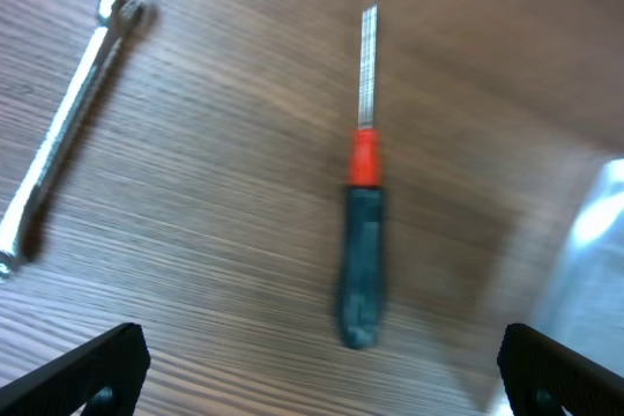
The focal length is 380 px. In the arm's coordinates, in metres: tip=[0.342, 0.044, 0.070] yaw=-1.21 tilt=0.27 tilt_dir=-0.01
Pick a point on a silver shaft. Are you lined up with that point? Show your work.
Silver shaft: pixel (368, 59)
Where the gripper would land: (307, 246)
Offset right in the picture ≈ 0.025 m
Offset up in the picture ≈ 0.083 m
Picture right, in the arm's axes = (cos(yaw), sin(yaw)) = (cos(-1.21), sin(-1.21)) = (0.353, -0.936)
Picture up, in the arm's axes = (-sin(yaw), cos(yaw)) = (0.936, 0.353)
Move = offset right × picture right + offset up × picture up = 0.025 × (0.353, -0.936) + 0.083 × (0.936, 0.353) = (0.087, 0.006) m
Target = tip + move = (0.342, 0.044) + (0.087, 0.006) = (0.429, 0.050) m
Distance to move = √(0.087² + 0.006²) = 0.087 m
Lined up (within 0.02 m)? 0.087 ≥ 0.02, so no
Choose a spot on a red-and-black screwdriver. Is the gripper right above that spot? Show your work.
Red-and-black screwdriver: pixel (361, 295)
Where the gripper would land: (307, 246)
Offset right in the picture ≈ 0.022 m
Offset up in the picture ≈ -0.018 m
Picture right, in the arm's axes = (cos(yaw), sin(yaw)) = (cos(-1.21), sin(-1.21)) = (0.353, -0.936)
Picture up, in the arm's axes = (-sin(yaw), cos(yaw)) = (0.936, 0.353)
Move = offset right × picture right + offset up × picture up = 0.022 × (0.353, -0.936) + (-0.018) × (0.936, 0.353) = (-0.009, -0.027) m
Target = tip + move = (0.342, 0.044) + (-0.009, -0.027) = (0.333, 0.017) m
Distance to move = √((-0.009)² + (-0.027)²) = 0.028 m
Lined up (within 0.02 m)? 0.028 ≥ 0.02, so no
